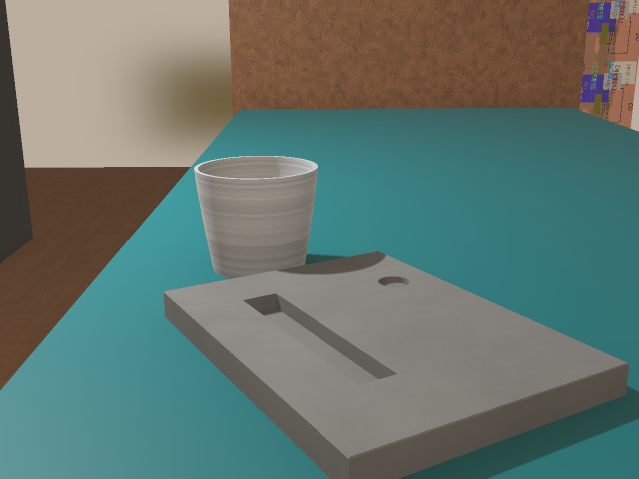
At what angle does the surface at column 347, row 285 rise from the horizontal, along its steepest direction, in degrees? 0°.
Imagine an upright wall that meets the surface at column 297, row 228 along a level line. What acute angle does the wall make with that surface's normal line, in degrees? 82°.
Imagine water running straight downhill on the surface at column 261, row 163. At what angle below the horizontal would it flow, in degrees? 85°.
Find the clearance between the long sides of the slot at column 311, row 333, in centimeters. 1.8 centimetres.
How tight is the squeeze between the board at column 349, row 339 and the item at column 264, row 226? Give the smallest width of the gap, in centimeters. 1.9 centimetres.
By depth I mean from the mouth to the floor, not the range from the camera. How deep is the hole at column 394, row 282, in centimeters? 0.3 centimetres.
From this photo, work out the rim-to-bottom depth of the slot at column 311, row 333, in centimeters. 0.8 centimetres.
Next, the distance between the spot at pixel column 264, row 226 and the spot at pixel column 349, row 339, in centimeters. 11.8 centimetres.
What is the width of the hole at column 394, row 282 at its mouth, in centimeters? 1.6 centimetres.
